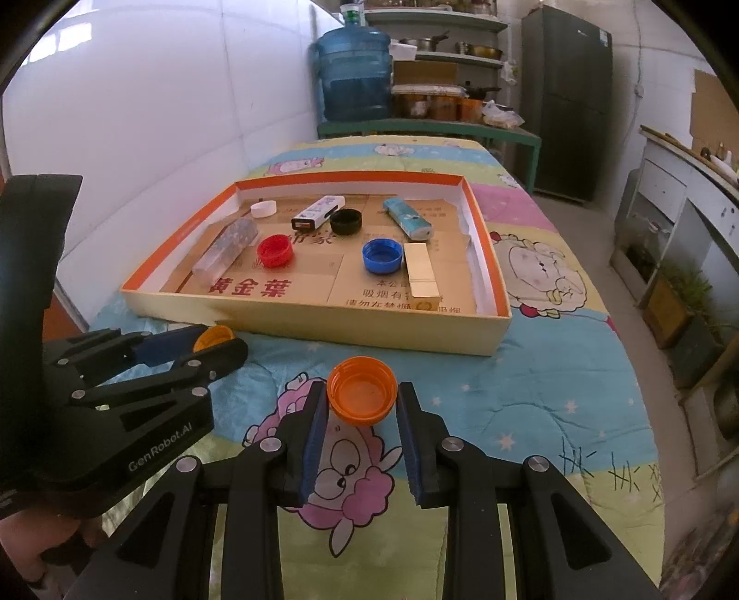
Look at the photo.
From the lens, the cartoon quilt at (545, 383) is about 14 cm away.
The cap at (214, 336) lies at roughly 17 cm from the camera.
Of the surface at (345, 188) and the surface at (435, 232), nearest the camera position is the surface at (435, 232).
